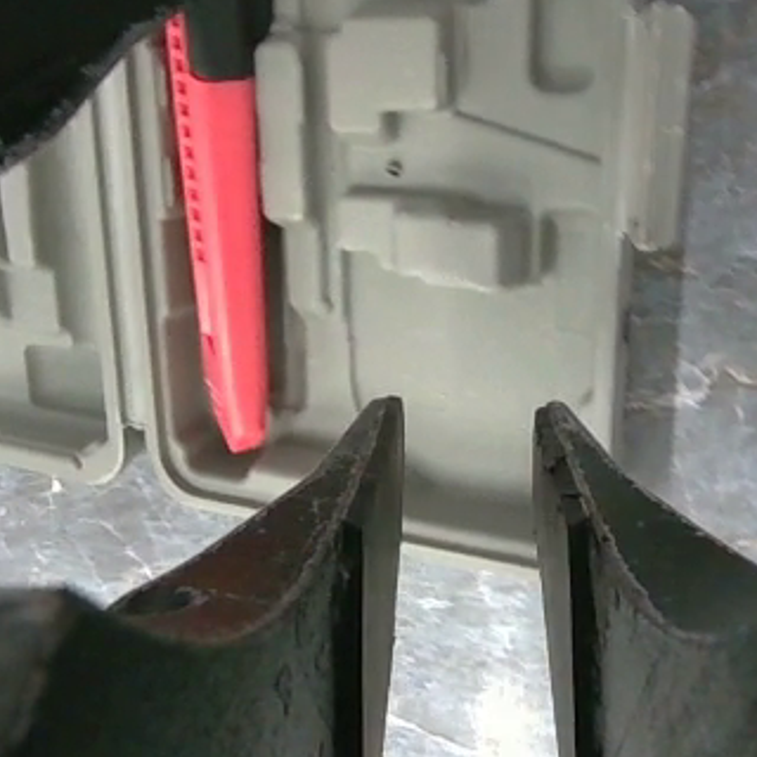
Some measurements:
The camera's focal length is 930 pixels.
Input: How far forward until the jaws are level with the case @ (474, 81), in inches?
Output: 3.4
